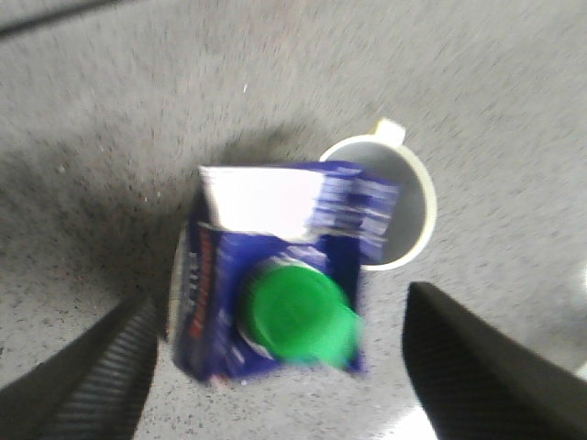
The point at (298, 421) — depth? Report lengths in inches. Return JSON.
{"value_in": 13.0}
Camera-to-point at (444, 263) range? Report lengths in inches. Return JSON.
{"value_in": 15.0}
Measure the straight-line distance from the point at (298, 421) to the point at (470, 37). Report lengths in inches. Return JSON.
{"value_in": 14.9}
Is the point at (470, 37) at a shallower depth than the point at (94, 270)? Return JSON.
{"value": false}
